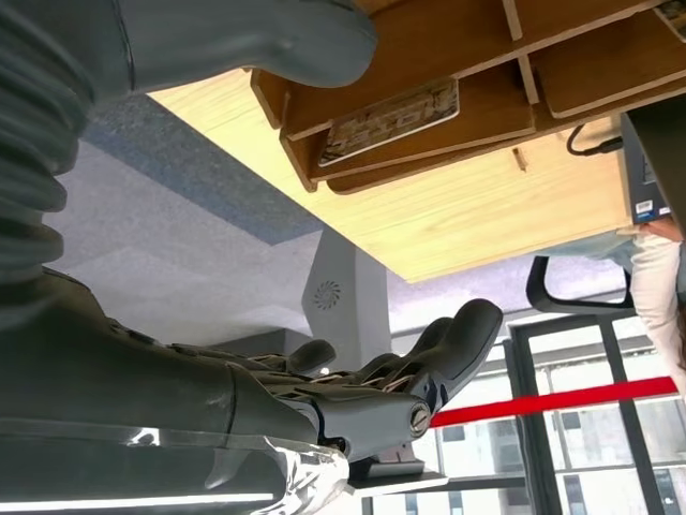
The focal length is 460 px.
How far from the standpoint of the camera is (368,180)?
0.731ft

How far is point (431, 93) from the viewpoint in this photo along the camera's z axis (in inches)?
7.21

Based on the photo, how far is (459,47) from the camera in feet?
0.62

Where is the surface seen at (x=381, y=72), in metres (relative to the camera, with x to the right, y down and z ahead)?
(0.017, -0.082, 0.205)

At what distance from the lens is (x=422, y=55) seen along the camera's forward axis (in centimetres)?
19.8

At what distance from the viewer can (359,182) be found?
0.22 m

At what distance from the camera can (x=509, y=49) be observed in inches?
6.97

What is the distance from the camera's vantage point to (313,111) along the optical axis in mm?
212

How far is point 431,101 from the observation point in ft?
0.59

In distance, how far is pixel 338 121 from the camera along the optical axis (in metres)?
0.21
